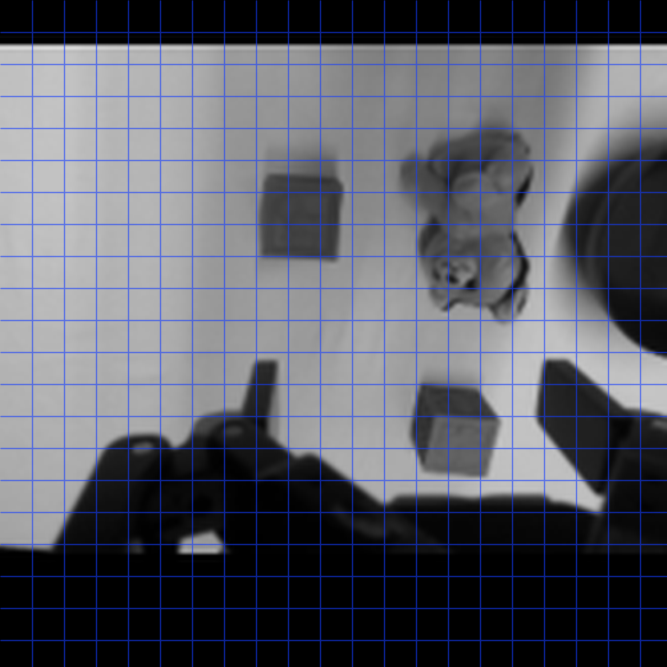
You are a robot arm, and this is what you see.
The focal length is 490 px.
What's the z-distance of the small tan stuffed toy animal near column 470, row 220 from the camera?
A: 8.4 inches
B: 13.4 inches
B: 13.4 inches
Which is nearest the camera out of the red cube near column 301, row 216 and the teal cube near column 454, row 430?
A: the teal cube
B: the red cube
B: the red cube
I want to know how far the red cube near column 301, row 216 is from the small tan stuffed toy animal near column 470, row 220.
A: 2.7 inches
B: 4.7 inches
B: 4.7 inches
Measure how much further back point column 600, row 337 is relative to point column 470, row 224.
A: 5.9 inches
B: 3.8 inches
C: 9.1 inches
B: 3.8 inches
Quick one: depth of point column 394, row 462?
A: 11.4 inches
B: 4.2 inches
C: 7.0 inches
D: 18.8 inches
D: 18.8 inches
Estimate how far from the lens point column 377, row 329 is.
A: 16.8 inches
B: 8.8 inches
A: 16.8 inches
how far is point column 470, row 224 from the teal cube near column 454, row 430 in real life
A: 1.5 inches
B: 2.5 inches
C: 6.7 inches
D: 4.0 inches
C: 6.7 inches
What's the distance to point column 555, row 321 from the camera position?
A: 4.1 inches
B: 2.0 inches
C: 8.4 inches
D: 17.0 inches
D: 17.0 inches
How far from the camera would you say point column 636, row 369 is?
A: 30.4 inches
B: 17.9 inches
B: 17.9 inches
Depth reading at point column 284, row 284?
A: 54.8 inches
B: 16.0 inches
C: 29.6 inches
B: 16.0 inches
